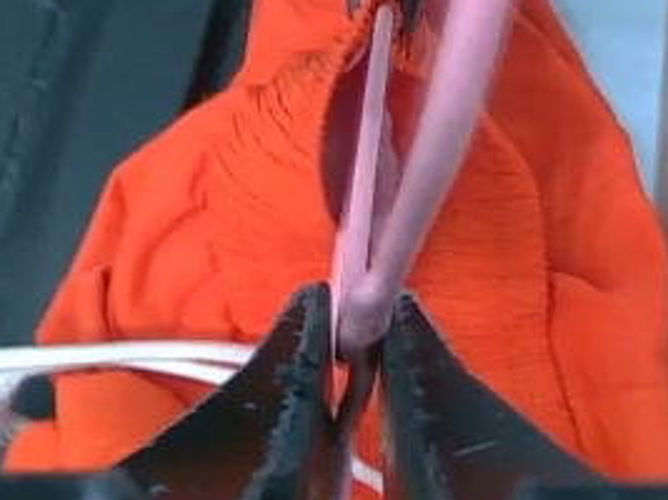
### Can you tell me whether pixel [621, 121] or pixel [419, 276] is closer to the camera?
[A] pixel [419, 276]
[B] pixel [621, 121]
A

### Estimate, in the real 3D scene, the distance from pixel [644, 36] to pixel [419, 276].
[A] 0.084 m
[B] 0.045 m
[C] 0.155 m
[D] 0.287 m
C

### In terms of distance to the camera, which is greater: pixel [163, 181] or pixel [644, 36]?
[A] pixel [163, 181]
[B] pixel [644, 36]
B

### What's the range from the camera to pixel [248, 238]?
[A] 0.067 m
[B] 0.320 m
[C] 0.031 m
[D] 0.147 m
B

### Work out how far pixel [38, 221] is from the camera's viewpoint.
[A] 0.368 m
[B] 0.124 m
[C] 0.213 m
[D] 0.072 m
A

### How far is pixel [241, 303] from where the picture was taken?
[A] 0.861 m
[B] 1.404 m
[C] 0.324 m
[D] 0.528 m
C

